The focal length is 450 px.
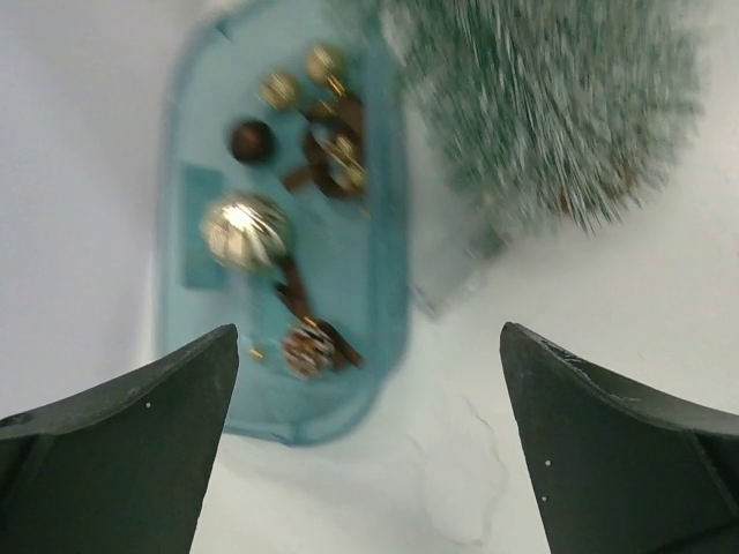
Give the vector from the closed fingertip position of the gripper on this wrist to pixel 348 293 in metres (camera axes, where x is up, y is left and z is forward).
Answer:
(0.006, 0.020, 0.246)

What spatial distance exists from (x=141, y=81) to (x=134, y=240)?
0.20m

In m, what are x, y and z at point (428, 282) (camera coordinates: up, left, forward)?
(-0.001, -0.043, 0.351)

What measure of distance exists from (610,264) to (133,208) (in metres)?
0.55

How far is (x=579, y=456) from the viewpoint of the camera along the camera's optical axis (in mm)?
93

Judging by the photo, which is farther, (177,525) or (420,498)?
(420,498)

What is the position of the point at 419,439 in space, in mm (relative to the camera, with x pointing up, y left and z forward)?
(-122, -36, 347)

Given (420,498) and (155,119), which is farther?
(155,119)

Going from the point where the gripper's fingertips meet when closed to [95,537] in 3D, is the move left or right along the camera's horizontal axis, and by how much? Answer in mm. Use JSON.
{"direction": "left", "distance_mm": 45}

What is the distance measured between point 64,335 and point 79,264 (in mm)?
87

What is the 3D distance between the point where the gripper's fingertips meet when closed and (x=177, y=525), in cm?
7.4

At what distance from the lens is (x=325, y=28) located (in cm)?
39.5

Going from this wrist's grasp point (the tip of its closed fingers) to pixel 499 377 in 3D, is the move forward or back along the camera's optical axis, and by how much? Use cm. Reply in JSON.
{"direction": "forward", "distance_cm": 16.8}

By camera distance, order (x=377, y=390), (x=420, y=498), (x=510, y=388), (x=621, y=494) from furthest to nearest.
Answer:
(x=377, y=390) → (x=420, y=498) → (x=510, y=388) → (x=621, y=494)

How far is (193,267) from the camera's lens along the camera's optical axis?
0.43 meters

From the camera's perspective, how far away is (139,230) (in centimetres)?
58.4

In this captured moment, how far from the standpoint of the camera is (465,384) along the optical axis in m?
0.33

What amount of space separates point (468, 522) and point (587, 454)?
26.9cm

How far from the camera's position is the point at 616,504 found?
0.08 meters

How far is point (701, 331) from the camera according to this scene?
0.833 ft

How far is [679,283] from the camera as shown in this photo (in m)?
0.26

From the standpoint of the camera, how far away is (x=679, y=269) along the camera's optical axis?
0.26 metres

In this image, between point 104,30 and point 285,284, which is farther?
point 104,30

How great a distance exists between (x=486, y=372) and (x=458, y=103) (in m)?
0.19

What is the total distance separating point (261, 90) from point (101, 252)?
292mm

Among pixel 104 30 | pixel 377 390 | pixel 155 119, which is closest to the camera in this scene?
pixel 377 390

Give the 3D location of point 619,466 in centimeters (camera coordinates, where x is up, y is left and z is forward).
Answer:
(-3.3, -4.3, 7.8)
